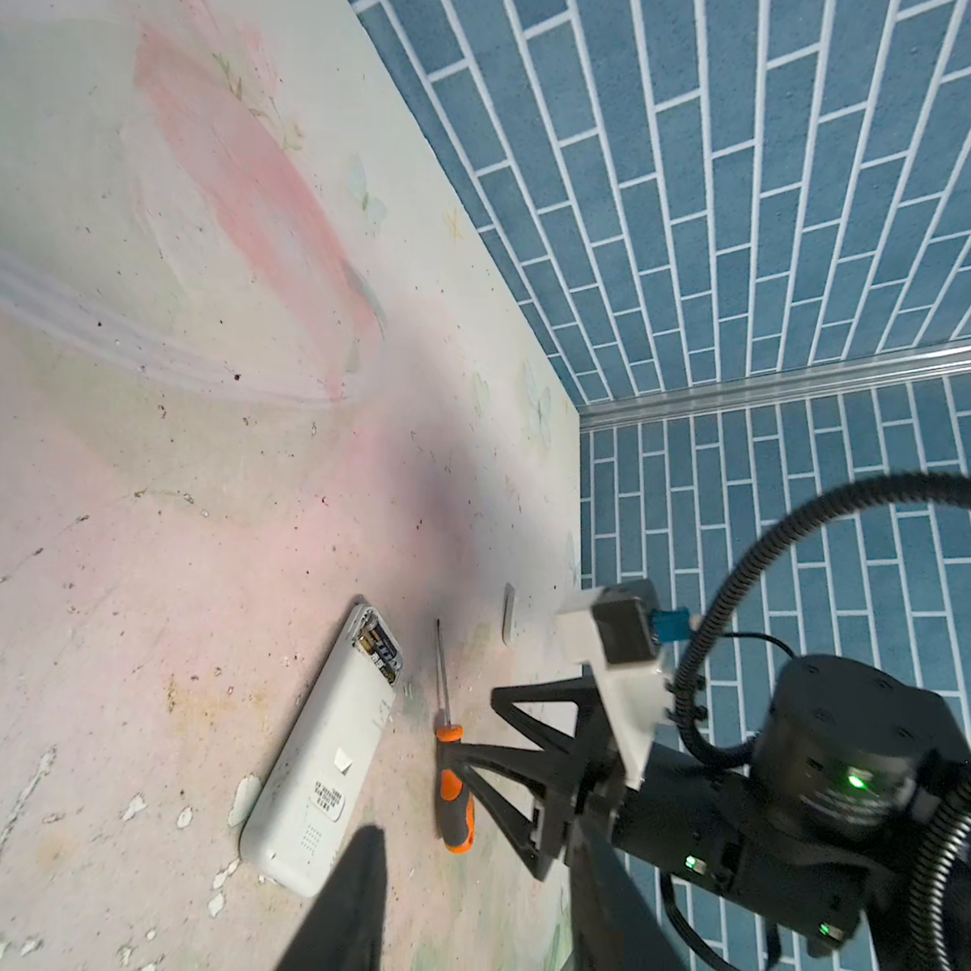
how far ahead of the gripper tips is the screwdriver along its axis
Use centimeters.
approx. 20.1 centimetres
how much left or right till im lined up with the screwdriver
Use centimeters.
left by 1.4 centimetres
